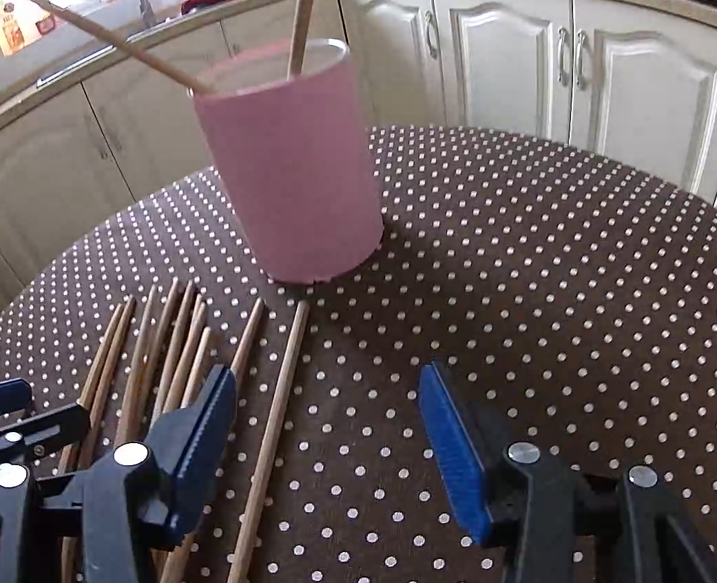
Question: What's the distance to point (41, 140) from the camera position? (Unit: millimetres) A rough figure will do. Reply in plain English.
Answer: Its depth is about 802 millimetres.

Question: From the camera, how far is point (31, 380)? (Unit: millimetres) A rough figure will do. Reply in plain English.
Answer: Around 200 millimetres.

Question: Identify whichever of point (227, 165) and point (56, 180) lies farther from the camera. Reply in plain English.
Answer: Point (56, 180) is the more distant one.

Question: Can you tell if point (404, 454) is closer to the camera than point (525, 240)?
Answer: yes

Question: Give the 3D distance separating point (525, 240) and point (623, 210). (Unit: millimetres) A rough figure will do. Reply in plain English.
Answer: Roughly 73 millimetres.

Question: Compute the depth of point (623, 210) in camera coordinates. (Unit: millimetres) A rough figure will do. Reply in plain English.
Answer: It's roughly 221 millimetres from the lens.

